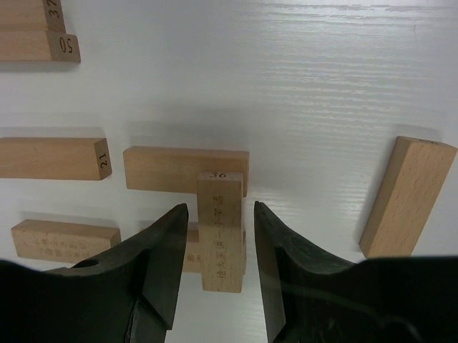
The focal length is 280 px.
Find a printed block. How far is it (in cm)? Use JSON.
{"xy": [65, 239], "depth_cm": 19.5}
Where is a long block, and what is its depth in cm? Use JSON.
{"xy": [165, 169], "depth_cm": 16.7}
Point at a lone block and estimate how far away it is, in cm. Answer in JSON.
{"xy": [408, 196], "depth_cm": 15.5}
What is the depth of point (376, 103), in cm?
15.3
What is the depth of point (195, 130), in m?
0.171
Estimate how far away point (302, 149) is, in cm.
16.7
